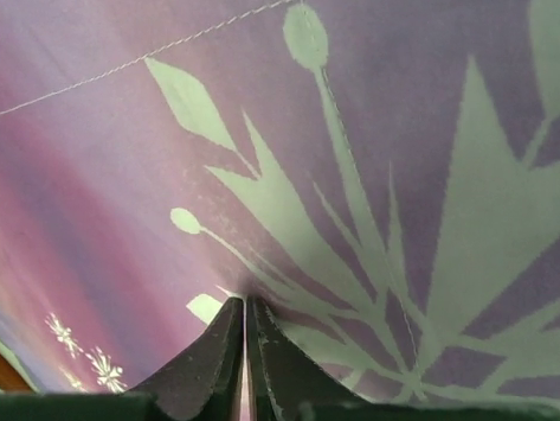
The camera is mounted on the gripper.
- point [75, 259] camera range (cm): 21.4
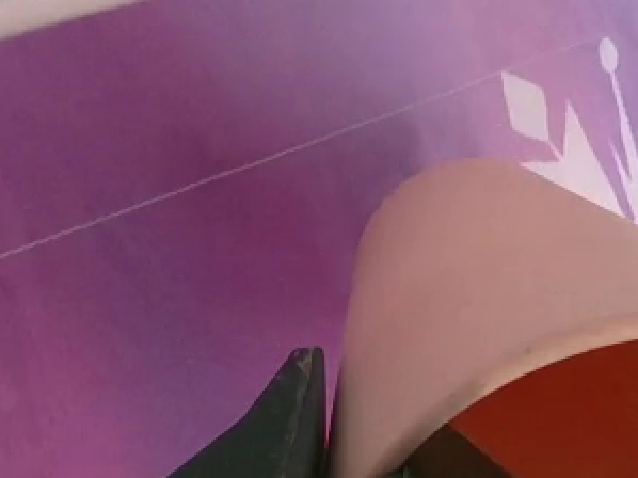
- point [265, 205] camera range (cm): 22.5
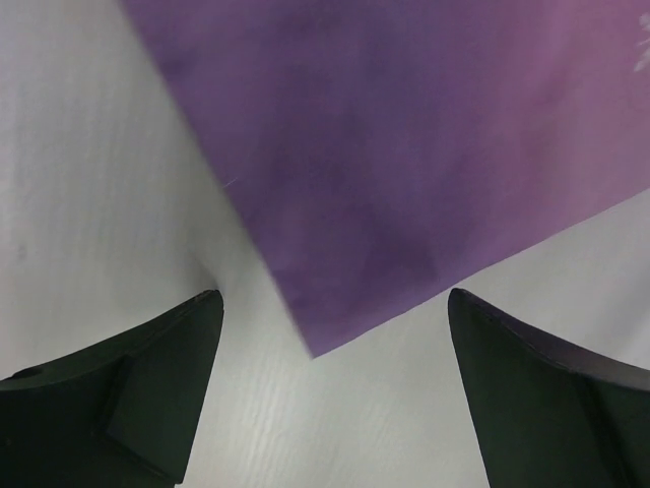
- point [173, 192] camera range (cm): 12.7
